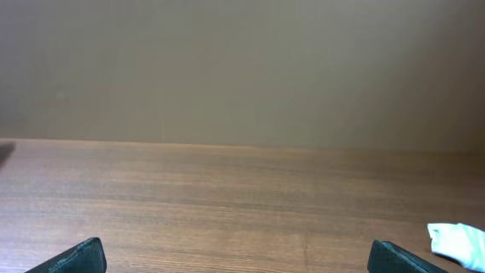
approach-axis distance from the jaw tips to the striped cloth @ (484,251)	179 mm.
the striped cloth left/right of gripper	Right.
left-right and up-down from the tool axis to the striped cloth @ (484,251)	289 mm right / 174 mm down.
